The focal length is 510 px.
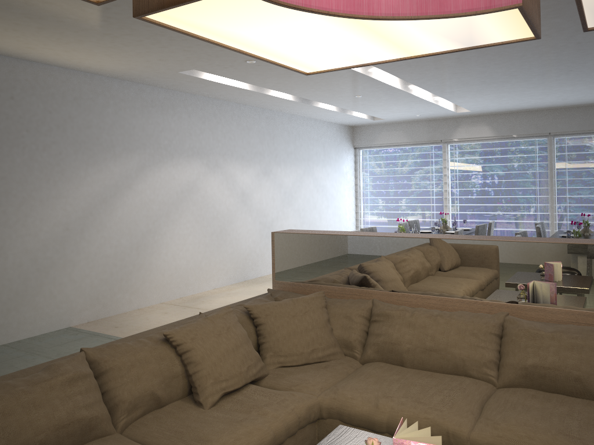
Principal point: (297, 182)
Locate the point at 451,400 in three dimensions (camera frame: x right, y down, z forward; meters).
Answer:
(0.64, 0.91, 2.13)

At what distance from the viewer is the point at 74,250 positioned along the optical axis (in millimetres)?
5002

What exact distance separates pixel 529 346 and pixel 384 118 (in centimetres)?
709

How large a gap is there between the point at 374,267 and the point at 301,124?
5811mm

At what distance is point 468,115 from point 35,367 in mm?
8173

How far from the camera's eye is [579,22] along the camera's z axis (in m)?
3.85

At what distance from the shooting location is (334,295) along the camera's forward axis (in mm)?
3155

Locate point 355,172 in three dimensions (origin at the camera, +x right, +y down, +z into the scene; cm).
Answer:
(117, -20, 1031)

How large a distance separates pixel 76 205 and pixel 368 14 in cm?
411

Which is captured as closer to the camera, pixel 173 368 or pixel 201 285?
pixel 173 368

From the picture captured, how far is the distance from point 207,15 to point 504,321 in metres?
1.92

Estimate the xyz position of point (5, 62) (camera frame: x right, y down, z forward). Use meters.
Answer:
(-2.55, -1.05, 4.48)

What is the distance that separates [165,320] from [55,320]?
3.29 feet

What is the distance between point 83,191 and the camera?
5103 millimetres

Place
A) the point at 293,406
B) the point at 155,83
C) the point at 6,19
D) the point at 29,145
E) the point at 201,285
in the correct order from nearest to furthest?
the point at 293,406
the point at 6,19
the point at 29,145
the point at 155,83
the point at 201,285

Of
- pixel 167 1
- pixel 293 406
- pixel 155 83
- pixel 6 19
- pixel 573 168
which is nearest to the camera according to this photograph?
pixel 167 1

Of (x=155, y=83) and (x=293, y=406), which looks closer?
(x=293, y=406)

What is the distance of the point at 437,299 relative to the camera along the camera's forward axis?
281 centimetres

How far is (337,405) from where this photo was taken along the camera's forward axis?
7.21 feet

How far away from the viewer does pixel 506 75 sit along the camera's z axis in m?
5.67

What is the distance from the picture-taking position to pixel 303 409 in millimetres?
2157

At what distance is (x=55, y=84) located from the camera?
16.0 ft
